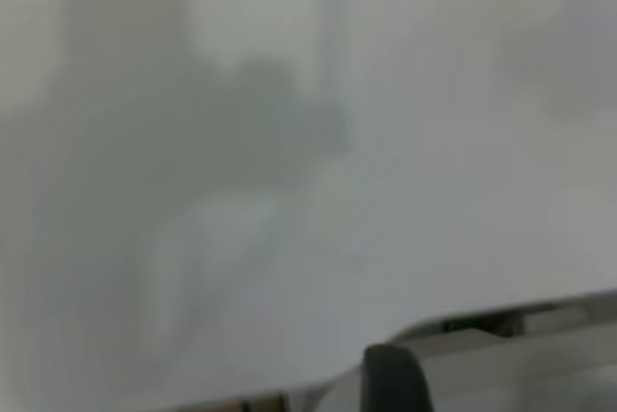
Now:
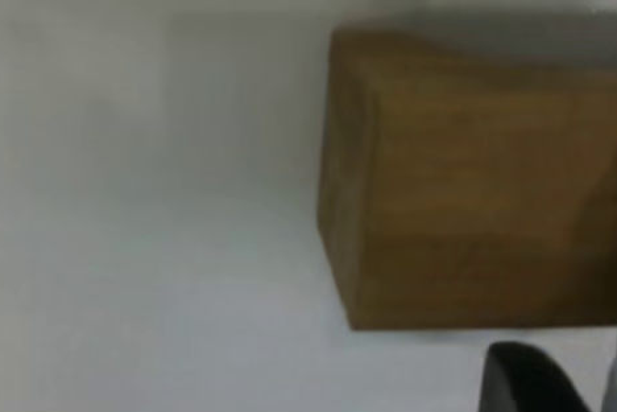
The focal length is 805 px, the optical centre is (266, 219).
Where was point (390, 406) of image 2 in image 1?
out of view
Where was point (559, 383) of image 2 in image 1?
on the gripper
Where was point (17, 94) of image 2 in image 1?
out of view
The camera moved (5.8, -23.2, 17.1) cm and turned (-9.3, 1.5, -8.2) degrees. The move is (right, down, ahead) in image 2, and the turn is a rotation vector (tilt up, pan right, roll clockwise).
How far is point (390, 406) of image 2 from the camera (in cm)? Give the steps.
In image 1: out of view, so can't triangulate
Depth by eye ≈ 15.2 cm
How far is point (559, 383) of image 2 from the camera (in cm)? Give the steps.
In image 1: it moves with the camera, so can't triangulate
Depth by eye ≈ 10.6 cm
